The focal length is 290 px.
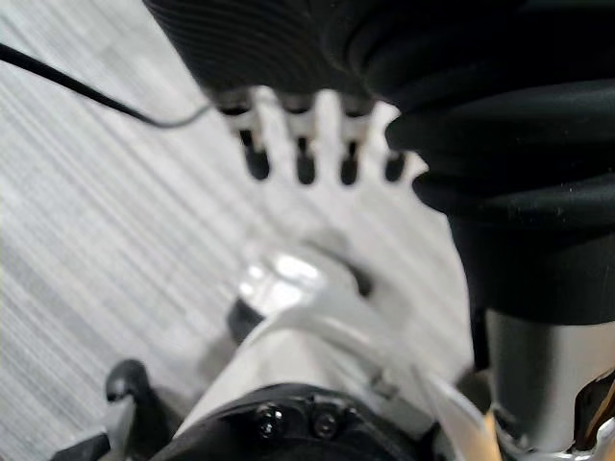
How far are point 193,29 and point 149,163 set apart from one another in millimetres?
544

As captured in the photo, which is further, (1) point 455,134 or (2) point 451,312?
(2) point 451,312

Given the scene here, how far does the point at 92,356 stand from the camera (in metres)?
0.51

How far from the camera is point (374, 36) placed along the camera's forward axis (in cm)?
5.8

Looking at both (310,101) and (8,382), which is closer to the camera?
(310,101)

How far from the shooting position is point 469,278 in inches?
2.98

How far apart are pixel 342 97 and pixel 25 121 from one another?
2.223 ft

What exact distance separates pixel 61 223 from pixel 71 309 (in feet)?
0.50

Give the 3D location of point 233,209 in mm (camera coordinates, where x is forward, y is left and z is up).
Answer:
(545, 154, 52)

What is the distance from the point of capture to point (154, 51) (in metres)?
0.55

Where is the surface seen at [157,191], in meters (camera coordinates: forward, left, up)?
(0.533, 0.288, 0.084)

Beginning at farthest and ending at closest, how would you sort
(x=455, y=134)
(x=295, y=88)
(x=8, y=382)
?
1. (x=8, y=382)
2. (x=295, y=88)
3. (x=455, y=134)

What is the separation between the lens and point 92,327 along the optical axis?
516 mm

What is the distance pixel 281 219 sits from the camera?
561 mm

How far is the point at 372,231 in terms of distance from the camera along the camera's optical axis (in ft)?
1.93

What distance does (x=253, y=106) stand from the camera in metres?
0.12

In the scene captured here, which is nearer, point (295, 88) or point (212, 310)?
point (295, 88)

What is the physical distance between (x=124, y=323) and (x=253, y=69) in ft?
1.91

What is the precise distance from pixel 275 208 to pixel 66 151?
38.1 centimetres

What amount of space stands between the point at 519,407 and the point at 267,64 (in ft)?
0.38

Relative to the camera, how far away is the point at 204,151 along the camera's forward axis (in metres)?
0.54

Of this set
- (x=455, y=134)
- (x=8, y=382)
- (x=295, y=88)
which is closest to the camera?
(x=455, y=134)

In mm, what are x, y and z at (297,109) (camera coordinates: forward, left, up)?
(120, 7, 53)
